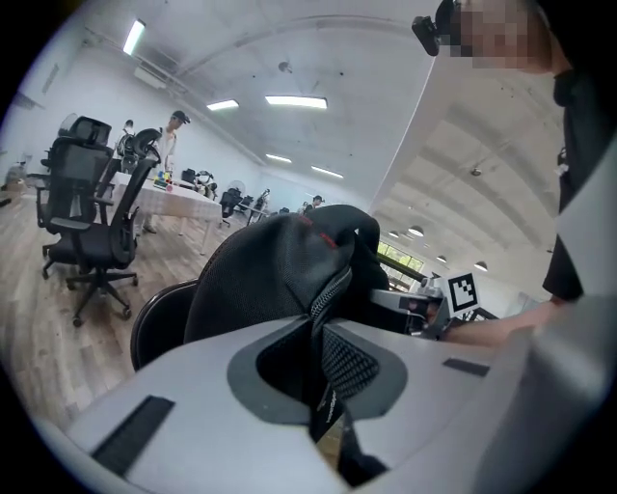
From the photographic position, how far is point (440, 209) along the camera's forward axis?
14.003ft

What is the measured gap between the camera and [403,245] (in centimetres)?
682.1

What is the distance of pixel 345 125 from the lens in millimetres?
3079

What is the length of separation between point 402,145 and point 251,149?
19.661ft

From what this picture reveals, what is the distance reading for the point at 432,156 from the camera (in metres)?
2.53

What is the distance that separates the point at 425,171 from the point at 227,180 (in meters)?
6.88

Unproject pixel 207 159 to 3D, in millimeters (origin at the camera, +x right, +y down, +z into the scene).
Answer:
(-3653, -3058, 4029)

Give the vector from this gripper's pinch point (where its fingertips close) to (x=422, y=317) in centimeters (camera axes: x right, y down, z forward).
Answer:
(17.6, 6.5, 8.3)

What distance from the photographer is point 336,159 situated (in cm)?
514.1

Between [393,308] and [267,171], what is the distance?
23.973 feet

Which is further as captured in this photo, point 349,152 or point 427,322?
point 349,152

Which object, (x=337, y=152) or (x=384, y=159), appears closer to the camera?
(x=384, y=159)

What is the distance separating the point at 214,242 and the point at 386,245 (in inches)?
282.91

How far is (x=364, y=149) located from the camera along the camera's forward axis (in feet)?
12.21

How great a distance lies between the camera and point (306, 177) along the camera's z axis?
594.5cm

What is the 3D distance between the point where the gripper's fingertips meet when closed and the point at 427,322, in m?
0.21

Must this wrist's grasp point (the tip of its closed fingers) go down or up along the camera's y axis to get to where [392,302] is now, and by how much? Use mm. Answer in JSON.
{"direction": "down", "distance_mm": 39}

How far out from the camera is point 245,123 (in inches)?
164.21

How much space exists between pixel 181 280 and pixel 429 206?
696.8cm

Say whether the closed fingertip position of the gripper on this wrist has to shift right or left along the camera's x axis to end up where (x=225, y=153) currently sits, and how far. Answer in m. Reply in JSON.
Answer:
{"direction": "left", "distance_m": 3.294}

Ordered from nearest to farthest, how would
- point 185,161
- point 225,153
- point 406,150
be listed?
point 406,150
point 185,161
point 225,153

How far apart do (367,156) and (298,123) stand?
239.6 centimetres

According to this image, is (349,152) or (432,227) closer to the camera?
(349,152)

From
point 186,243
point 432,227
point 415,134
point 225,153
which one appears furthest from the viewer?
point 432,227

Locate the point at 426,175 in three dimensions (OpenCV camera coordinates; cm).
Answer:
(326.3, -203.5, 326.3)

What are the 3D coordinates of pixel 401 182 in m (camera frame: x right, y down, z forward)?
(3.095, -2.202, 4.332)

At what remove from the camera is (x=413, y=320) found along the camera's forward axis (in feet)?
0.66
